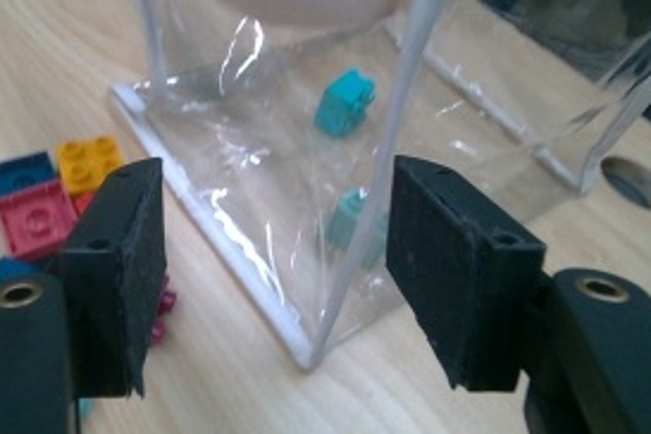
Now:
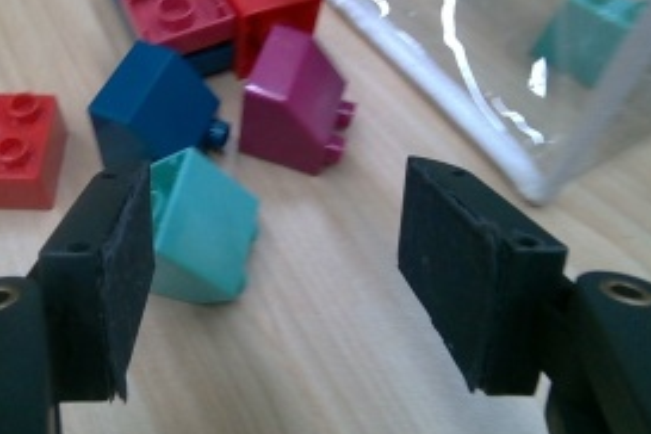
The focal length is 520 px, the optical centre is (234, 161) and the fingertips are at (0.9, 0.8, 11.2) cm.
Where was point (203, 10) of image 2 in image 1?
[62, 219]
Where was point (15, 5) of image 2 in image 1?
out of view
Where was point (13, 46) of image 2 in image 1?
out of view
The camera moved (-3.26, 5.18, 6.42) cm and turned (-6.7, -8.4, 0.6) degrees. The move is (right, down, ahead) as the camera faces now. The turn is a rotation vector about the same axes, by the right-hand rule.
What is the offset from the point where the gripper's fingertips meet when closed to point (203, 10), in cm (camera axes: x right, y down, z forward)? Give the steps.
Match in image 1: (62, 219)
Lens distortion: small
Corrected for the turn = (62, 219) rotated by (6.7, 8.4, -0.6) degrees = (144, 158)
Disparity in y = 158 - 10 = 148 px
Pixels from centre = 158 - 161 = -3 px
Depth = (focal length * move down - pixels from centre * move ahead) / disparity = (520 * 5.18 - (-3) * 6.42) / 148 = (2693.6 - (-19.26)) / 148 = 2712.86 / 148 = 18.3 cm
Right of the camera = (x - centre x) * depth / focal length = (203 - 234) * 18.3 / 520 = -1.1 cm
Down from the camera = (y - centre y) * depth / focal length = (10 - 161) * 18.3 / 520 = -5.3 cm
From the fingertips = (right, down, depth) - fingertips = (-1.1, -5.3, 18.3) - (0.9, 0.8, 11.2) = (-2.0, -6.1, 7.1) cm
Between the fingers? no
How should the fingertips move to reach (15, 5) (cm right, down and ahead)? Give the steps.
Match in image 1: out of view, so can't triangulate
Depth by eye ~ 21.2 cm
Right of the camera = (x - centre x) * depth / focal length = (15 - 234) * 21.2 / 520 = -8.9 cm
Down from the camera = (y - centre y) * depth / focal length = (5 - 161) * 21.2 / 520 = -6.4 cm
From the fingertips = (right, down, depth) - fingertips = (-8.9, -6.4, 21.2) - (0.9, 0.8, 11.2) = (-9.8, -7.2, 10.0) cm
Between the fingers? no
